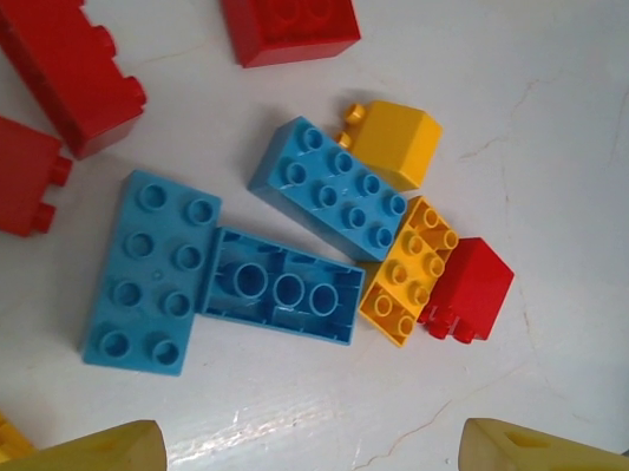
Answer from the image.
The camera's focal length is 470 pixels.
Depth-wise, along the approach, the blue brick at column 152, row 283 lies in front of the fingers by 6.4 cm.
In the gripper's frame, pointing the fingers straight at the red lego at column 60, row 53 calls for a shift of 6.9 cm to the left and 7.1 cm up.
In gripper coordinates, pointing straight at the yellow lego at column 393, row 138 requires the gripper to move up.
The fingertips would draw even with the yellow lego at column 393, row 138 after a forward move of 13.1 cm.
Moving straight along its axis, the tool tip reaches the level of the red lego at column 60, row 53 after 7.0 cm.
